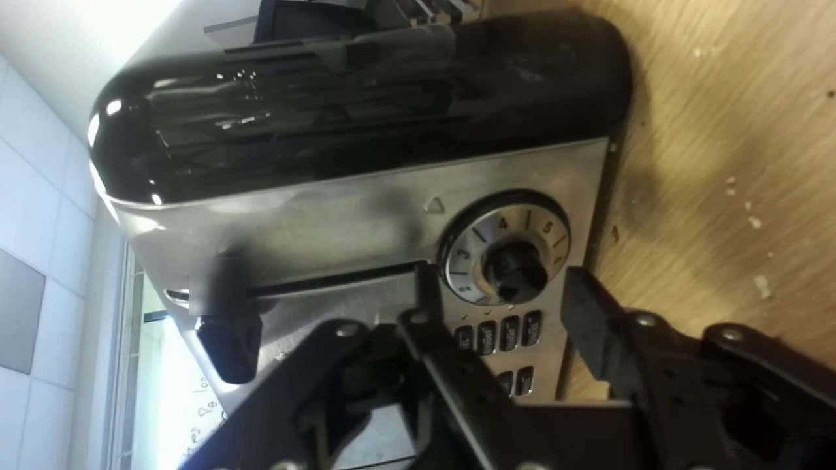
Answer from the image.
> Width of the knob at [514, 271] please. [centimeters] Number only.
1.8
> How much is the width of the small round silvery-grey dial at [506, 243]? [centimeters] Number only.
4.7
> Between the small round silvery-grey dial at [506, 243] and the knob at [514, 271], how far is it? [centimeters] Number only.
1.0
